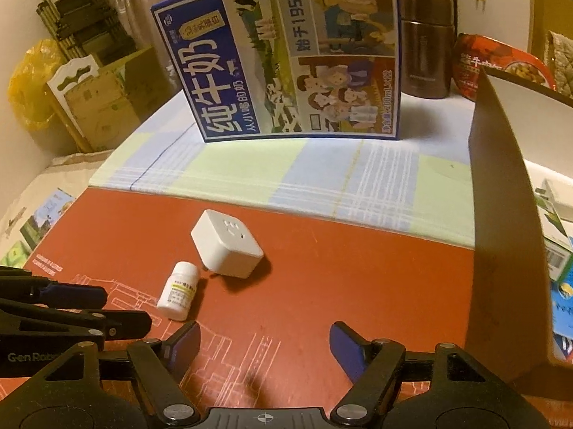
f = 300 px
Question: If the dark flask were spun around to face directly away from the small white pill bottle seen at <179, 291>, which side of the picture would it be facing, right or left?
(A) right (B) left
Answer: (A)

Question: A vertical line sweeps across the photo from right to left. Which does it reach last, the dark flask or the small white pill bottle seen at <179, 291>?
(A) the dark flask (B) the small white pill bottle
Answer: (B)

